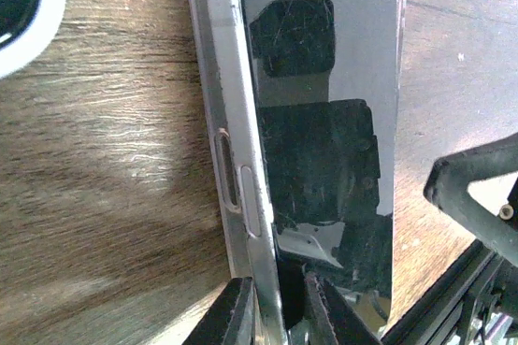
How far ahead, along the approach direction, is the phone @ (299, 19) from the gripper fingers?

around 8 mm

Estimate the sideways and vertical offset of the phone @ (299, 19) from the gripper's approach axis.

right 4 mm, up 67 mm

